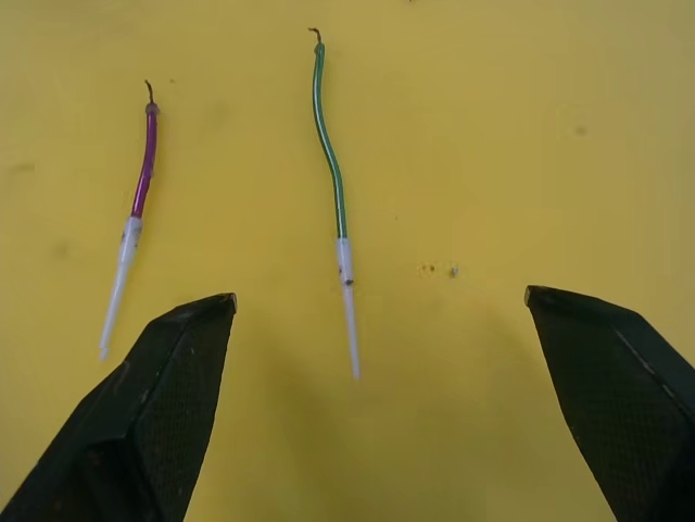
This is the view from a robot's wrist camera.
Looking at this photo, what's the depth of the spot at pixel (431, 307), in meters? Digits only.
0.137

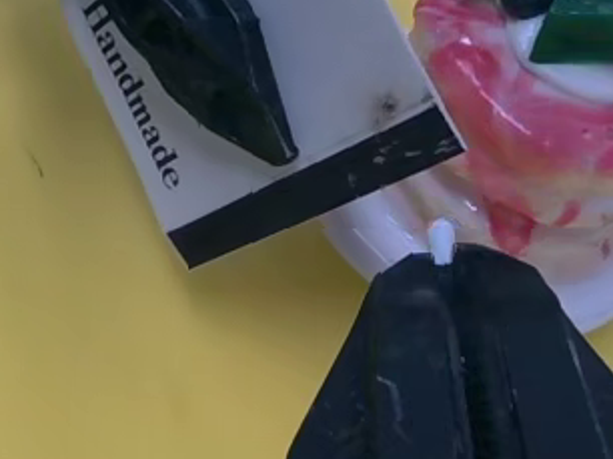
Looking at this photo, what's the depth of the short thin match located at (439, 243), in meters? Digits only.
0.099

